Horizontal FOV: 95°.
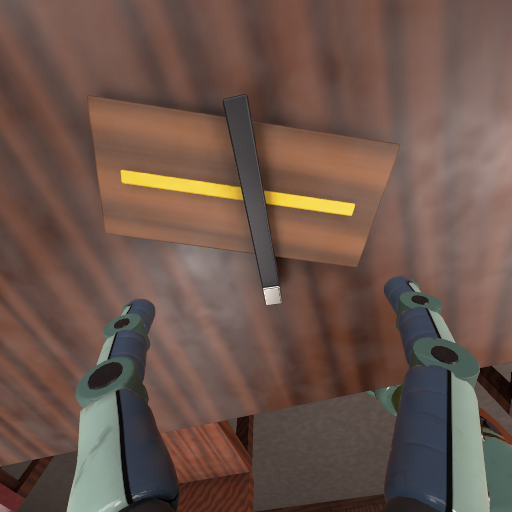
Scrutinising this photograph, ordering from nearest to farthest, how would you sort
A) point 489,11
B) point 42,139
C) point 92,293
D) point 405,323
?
point 405,323 < point 489,11 < point 42,139 < point 92,293

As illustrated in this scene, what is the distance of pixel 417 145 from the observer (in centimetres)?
17.7

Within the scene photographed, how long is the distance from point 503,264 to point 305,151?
21.6cm

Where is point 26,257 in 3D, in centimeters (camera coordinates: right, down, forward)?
(-22.0, 0.1, 22.4)

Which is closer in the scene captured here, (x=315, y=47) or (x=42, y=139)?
(x=315, y=47)

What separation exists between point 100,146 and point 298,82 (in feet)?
0.49

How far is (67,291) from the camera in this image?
23.9 centimetres

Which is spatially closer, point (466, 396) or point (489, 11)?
point (466, 396)

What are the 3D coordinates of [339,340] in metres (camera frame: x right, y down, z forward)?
(0.092, 0.093, 0.258)

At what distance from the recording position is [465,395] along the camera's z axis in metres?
0.04

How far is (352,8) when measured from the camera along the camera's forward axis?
14.7 centimetres

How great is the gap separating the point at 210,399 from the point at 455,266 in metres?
0.31

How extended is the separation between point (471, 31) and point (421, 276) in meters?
0.18

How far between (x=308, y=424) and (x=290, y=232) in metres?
1.81

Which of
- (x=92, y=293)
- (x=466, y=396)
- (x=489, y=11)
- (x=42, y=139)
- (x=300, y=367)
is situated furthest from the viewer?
(x=300, y=367)

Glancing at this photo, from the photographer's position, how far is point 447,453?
3.5 centimetres

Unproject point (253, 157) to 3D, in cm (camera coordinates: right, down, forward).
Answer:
(-0.2, -6.6, 15.6)

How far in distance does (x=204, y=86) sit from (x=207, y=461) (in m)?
1.17

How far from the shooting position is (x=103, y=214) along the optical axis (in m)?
0.19

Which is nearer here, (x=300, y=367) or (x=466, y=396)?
(x=466, y=396)

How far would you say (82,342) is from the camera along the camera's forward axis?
0.27 meters

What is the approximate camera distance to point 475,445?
0.121ft

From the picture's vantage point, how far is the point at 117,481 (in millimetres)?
35
